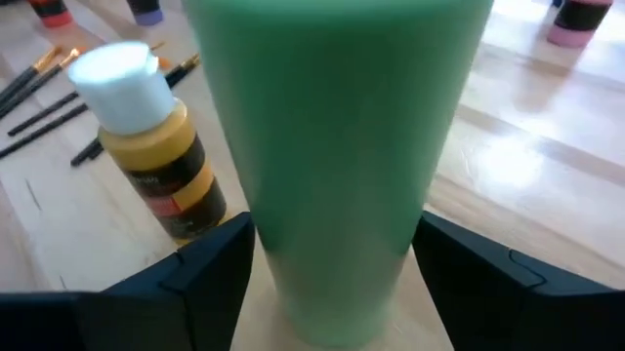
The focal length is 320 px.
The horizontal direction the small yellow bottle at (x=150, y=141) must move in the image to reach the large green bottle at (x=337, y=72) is right.
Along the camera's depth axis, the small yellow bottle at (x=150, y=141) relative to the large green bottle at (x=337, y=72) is farther.
